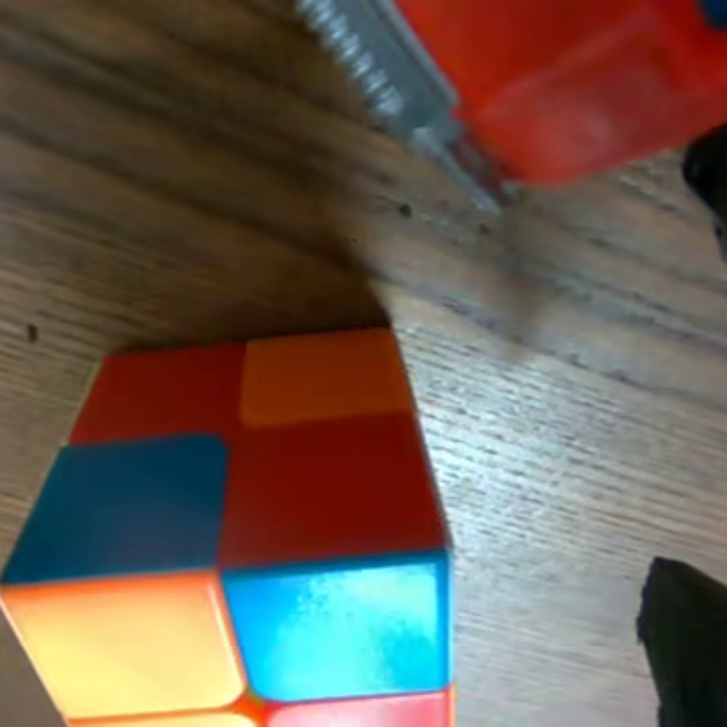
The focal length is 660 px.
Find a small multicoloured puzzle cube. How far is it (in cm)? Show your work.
Location: (227, 576)
Edges: (22, 533), (444, 527)
Apparent span = √((444 - 22)² + (533 - 527)²) = 422 px
Real span ≈ 4.8 cm
Distance from the camera = focal length · real span / apparent span = 660 · 4.8 / 422 = 7.5 cm
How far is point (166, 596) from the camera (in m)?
0.070
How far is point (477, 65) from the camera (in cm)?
5.0
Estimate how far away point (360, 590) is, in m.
0.069
